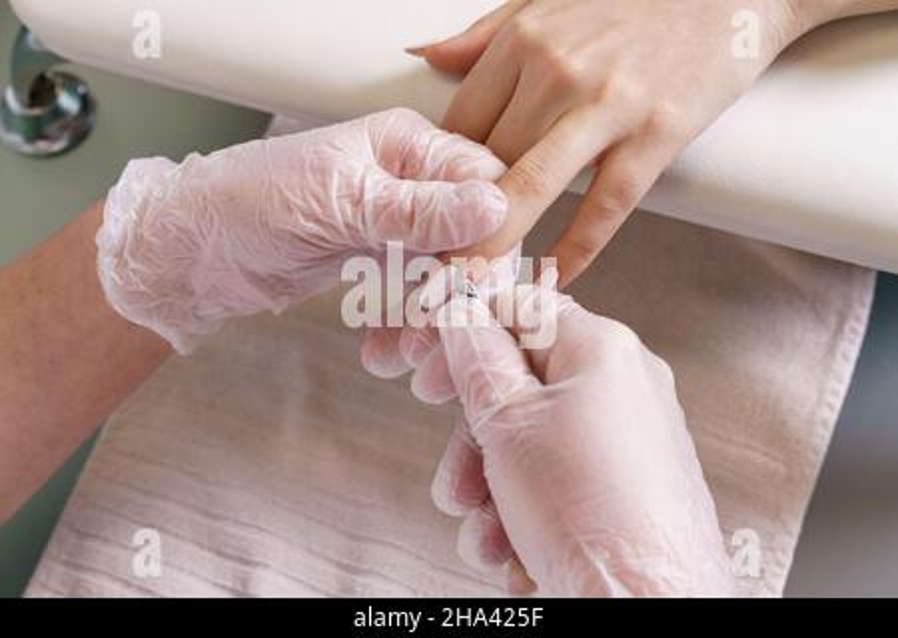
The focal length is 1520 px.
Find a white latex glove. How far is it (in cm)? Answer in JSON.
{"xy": [288, 218], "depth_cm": 60.2}
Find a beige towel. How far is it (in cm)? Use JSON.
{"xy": [370, 455], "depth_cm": 80.7}
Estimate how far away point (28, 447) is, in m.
0.719
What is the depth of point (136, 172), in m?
0.649
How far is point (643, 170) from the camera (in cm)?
61.8
